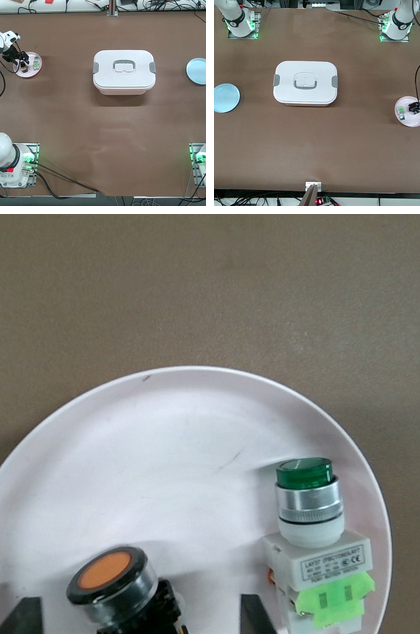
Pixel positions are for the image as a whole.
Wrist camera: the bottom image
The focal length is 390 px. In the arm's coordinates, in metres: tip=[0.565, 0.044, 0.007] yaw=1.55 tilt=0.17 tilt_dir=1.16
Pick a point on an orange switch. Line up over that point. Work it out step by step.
Orange switch: at (128, 607)
Where the gripper would land: (142, 609)
Gap right in the image: about -0.005 m
Gap up in the image: about 0.010 m
Image right, in the arm's axes = (cos(yaw), sin(yaw)) = (cos(1.55), sin(1.55)) = (0.021, 1.000)
Image up, in the arm's axes = (-sin(yaw), cos(yaw)) = (-1.000, 0.021)
Move = gap right * image right + gap up * image up = -0.005 * (0.021, 1.000) + 0.010 * (-1.000, 0.021) = (-0.010, -0.005) m
Goal = tip + move = (0.565, 0.044) + (-0.010, -0.005) = (0.555, 0.039) m
Distance to move = sqrt((-0.010)^2 + (-0.005)^2) = 0.011 m
Lined up already (within 0.02 m)? 0.011 < 0.02, so yes
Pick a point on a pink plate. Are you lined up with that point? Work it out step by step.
Pink plate: at (145, 447)
Where the gripper would land: (142, 609)
Gap right in the image: about 0.005 m
Gap up in the image: about 0.067 m
Image right, in the arm's axes = (cos(yaw), sin(yaw)) = (cos(1.55), sin(1.55)) = (0.021, 1.000)
Image up, in the arm's axes = (-sin(yaw), cos(yaw)) = (-1.000, 0.021)
Move = gap right * image right + gap up * image up = 0.005 * (0.021, 1.000) + 0.067 * (-1.000, 0.021) = (-0.067, 0.006) m
Goal = tip + move = (0.565, 0.044) + (-0.067, 0.006) = (0.498, 0.050) m
Distance to move = sqrt((-0.067)^2 + 0.006^2) = 0.067 m
Lined up (within 0.02 m)? 0.067 >= 0.02, so no
